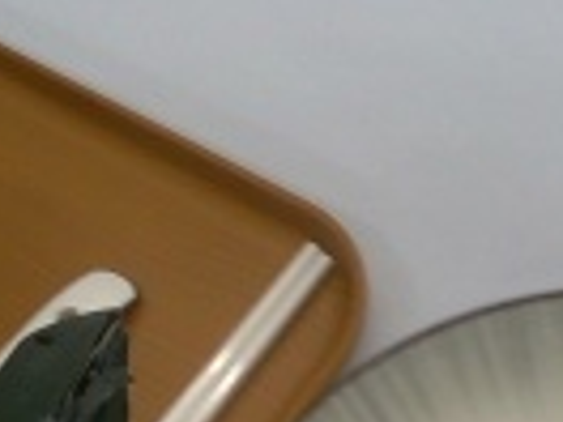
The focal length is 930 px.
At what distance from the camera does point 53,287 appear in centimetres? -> 26.4
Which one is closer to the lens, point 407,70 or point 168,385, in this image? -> point 168,385
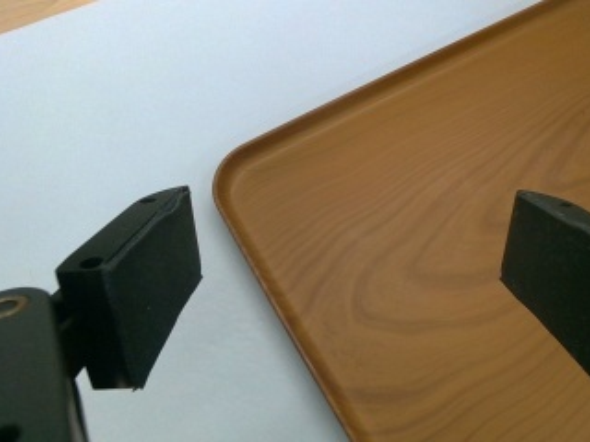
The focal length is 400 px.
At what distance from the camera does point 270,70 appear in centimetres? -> 30.6
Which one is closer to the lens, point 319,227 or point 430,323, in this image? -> point 430,323
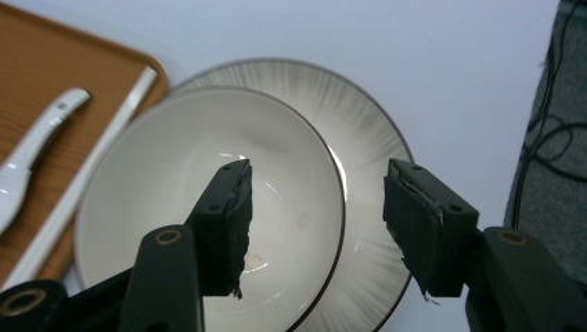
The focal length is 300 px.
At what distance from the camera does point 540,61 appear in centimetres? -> 21.2
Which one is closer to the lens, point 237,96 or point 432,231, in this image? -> point 432,231
